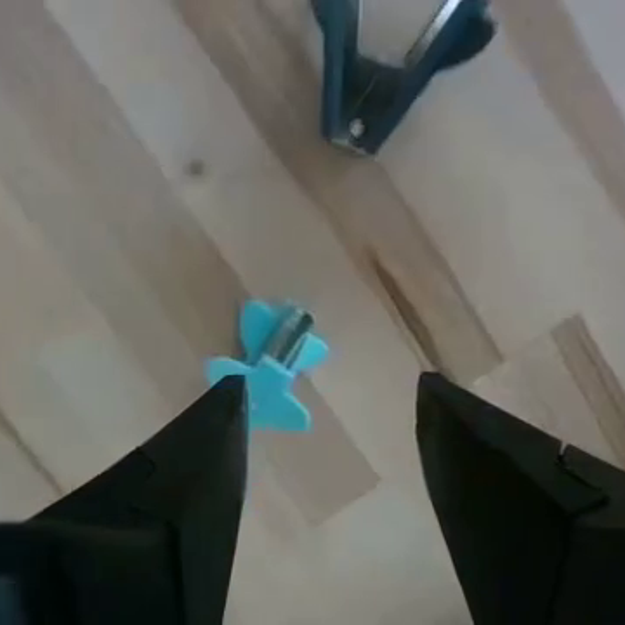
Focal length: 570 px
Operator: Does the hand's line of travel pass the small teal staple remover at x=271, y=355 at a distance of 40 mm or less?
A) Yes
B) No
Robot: A)
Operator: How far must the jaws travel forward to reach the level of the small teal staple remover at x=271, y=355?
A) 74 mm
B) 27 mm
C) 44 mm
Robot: A)
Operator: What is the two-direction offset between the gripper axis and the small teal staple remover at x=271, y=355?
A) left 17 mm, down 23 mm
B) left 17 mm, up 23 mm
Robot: A)
